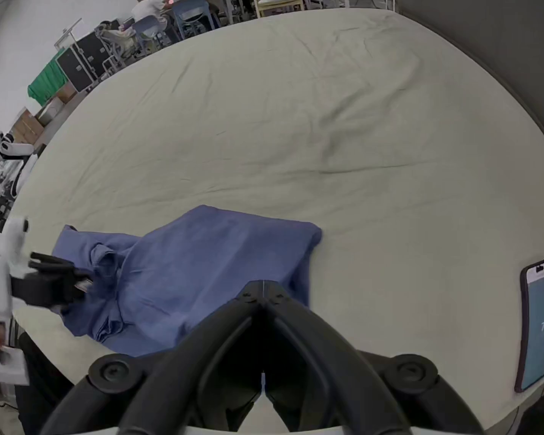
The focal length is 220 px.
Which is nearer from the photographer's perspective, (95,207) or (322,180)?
(322,180)

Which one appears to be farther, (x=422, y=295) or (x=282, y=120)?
(x=282, y=120)

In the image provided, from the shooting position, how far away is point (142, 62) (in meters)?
0.888

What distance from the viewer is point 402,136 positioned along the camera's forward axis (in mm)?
263

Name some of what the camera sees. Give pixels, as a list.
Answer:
- shirt (205, 258)
- grey padded panel (528, 21)

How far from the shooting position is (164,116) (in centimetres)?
42.8

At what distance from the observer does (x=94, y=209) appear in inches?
13.00

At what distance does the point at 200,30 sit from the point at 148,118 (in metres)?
3.418

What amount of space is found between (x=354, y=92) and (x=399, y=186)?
0.212 meters

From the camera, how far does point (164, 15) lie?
1.932 meters

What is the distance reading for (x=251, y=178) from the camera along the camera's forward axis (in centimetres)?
28.2

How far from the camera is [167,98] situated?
474mm

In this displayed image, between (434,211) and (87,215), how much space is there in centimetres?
56.8

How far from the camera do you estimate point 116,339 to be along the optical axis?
0.671ft

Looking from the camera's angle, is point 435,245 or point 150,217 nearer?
point 435,245

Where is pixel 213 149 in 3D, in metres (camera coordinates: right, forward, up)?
(-0.093, 0.326, 0.107)

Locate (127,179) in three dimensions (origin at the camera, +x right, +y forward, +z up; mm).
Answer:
(-274, 345, 65)

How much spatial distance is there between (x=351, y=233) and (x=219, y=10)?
360.9cm
